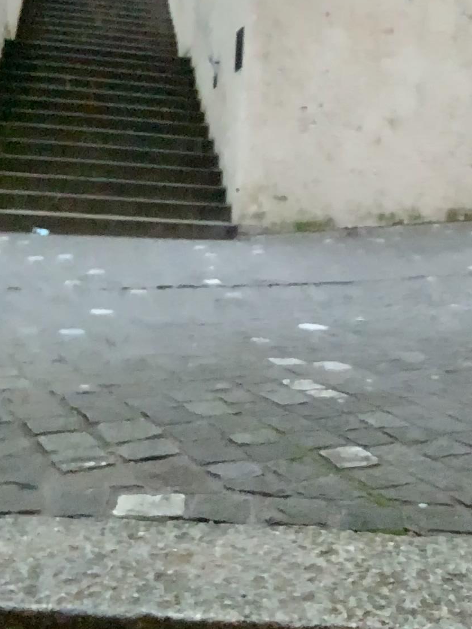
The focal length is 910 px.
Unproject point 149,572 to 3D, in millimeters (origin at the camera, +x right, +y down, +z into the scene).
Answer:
(-106, 318, 1133)

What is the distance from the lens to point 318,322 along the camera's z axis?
3.09 metres

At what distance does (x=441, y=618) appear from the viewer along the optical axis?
104cm

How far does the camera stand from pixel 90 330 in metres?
2.67

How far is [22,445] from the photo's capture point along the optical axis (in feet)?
5.07

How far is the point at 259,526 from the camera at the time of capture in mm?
1281

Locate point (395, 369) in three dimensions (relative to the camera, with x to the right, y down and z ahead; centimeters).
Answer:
(41, 14, 235)

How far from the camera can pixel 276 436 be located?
167 centimetres

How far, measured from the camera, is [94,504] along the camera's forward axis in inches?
52.2

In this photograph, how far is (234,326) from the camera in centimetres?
290

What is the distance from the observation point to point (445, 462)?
1589 millimetres

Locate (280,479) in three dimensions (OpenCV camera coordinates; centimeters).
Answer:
(7, 26, 146)
